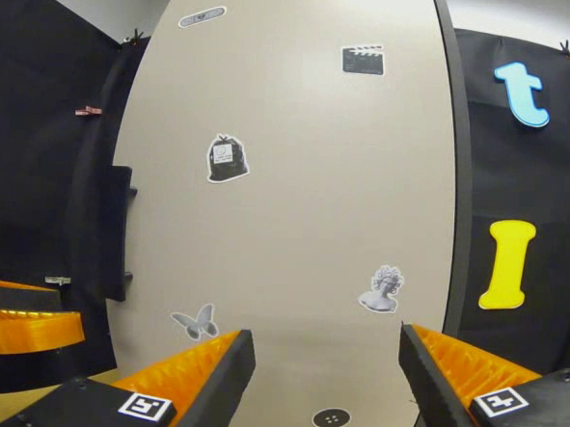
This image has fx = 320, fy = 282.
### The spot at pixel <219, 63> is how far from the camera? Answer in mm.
Its depth is about 297 mm.

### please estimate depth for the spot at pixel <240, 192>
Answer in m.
Depth: 0.284 m.

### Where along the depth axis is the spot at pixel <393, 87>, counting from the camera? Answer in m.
Roughly 0.266 m.

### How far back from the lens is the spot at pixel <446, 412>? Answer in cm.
Close to 7.1 cm.

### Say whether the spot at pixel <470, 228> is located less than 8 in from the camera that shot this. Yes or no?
No

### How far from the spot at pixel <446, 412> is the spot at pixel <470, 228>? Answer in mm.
I get 220 mm.

